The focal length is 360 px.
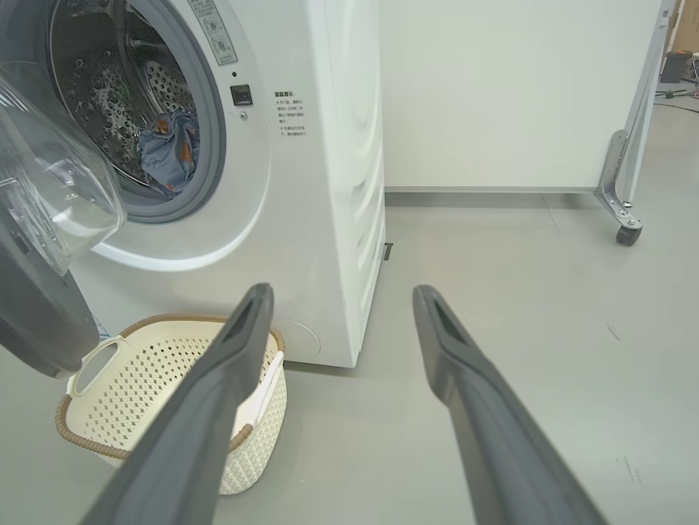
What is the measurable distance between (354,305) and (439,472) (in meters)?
0.263

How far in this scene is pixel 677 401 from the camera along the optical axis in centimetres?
55.8

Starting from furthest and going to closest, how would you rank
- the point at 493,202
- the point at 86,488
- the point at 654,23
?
the point at 493,202 → the point at 654,23 → the point at 86,488

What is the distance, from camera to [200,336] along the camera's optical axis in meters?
0.588

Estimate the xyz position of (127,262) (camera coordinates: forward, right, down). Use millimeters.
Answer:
(541, -350, 1)

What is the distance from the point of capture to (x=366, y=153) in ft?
2.026

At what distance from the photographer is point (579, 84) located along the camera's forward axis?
85.8cm

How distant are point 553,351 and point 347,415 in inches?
15.04

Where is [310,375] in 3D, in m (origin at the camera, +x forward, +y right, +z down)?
(0.635, -0.071, 0.201)

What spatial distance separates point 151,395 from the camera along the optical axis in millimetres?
593

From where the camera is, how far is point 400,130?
98.0 cm

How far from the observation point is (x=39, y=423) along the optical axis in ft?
1.872

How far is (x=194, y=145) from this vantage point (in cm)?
53.7

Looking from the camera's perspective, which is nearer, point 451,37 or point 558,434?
point 558,434

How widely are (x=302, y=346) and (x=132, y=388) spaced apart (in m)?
0.284

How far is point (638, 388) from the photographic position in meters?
0.583

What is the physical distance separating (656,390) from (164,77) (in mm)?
1052

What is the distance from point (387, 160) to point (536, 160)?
39.3cm

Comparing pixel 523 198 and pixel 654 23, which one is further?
pixel 523 198

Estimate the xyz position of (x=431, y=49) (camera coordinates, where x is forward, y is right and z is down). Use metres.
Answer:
(0.854, 0.193, -0.507)

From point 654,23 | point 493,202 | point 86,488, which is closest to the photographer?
point 86,488

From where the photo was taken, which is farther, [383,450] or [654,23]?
[654,23]

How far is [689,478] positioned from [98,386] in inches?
32.30
